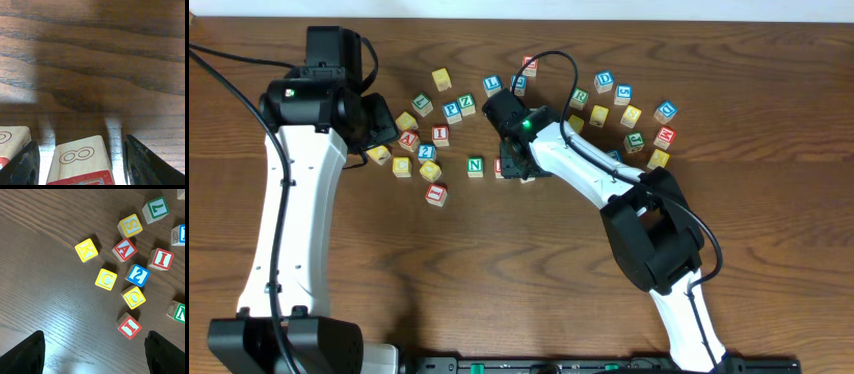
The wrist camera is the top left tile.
I want to know the distance between the gripper fingertips and the red-topped cube at 78,162. In inches, please.
0.6
